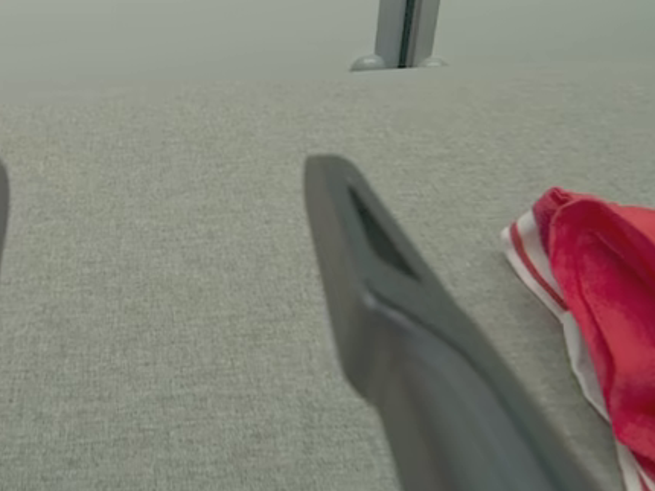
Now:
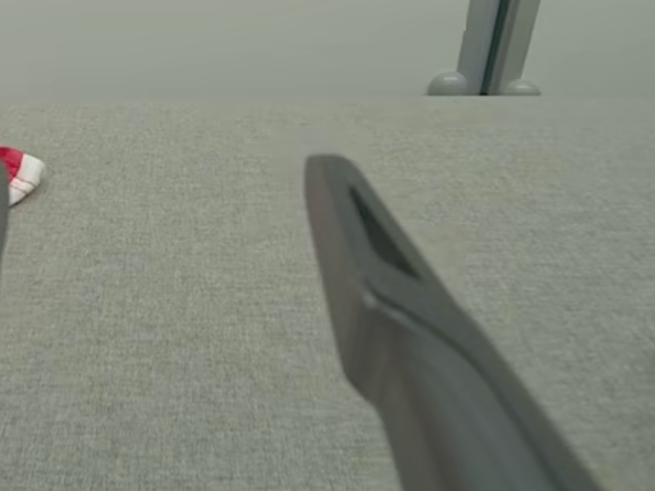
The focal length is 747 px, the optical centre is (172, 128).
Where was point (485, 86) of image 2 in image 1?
[400, 64]
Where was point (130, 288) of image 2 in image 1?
[73, 237]
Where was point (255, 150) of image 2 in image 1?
[180, 123]
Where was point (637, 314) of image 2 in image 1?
[481, 226]
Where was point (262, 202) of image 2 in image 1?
[184, 163]
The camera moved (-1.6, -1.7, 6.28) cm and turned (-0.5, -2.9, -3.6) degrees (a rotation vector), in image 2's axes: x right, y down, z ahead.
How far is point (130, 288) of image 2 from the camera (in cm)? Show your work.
Match in image 1: (73, 237)
Lens distortion: small
Corrected for the turn = (73, 237) rotated by (0.5, 2.9, 3.6) degrees = (105, 225)
Disparity in y = 225 - 288 = -63 px
Pixels from centre = 225 - 128 = 97 px
Depth = (focal length * move down - pixels from centre * move ahead) / disparity = (747 * (-1.7) - 97 * 6.28) / (-63) = (-1269.9 - 609.16) / (-63) = -1879.06 / (-63) = 29.8 cm
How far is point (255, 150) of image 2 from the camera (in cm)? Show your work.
Match in image 1: (180, 123)
Lens distortion: small
Corrected for the turn = (180, 123) rotated by (0.5, 2.9, 3.6) degrees = (218, 118)
Disparity in x = 218 - 255 = -37 px
Pixels from centre = 218 - 172 = 46 px
Depth = (focal length * move right - pixels from centre * move ahead) / disparity = (747 * (-1.6) - 46 * 6.28) / (-37) = (-1195.2 - 288.88) / (-37) = -1484.08 / (-37) = 40.1 cm
